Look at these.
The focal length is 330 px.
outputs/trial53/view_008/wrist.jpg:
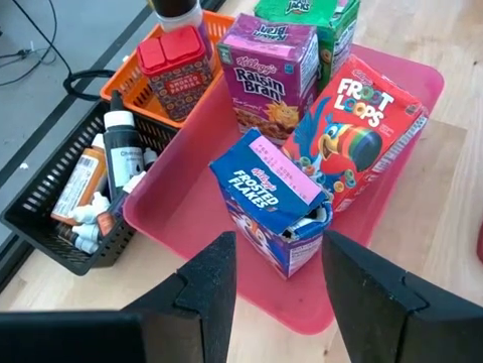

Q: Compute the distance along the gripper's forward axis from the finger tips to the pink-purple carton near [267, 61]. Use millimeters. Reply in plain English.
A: I'd say 168 mm.
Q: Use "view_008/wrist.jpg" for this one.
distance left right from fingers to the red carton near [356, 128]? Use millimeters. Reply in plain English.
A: Close to 75 mm right.
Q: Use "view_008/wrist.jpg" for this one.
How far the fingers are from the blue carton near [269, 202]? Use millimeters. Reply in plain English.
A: Looks like 88 mm.
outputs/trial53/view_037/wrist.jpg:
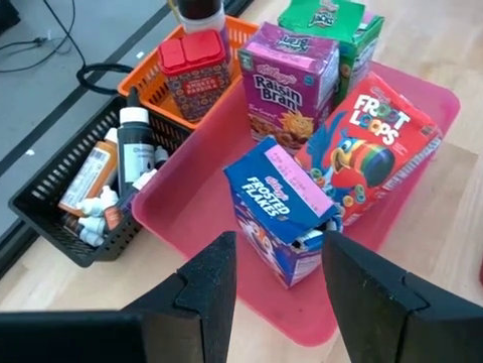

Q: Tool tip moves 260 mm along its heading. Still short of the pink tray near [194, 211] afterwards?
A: No
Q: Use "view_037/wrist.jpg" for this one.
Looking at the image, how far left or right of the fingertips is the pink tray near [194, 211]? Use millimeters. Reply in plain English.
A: Should be 64 mm left.
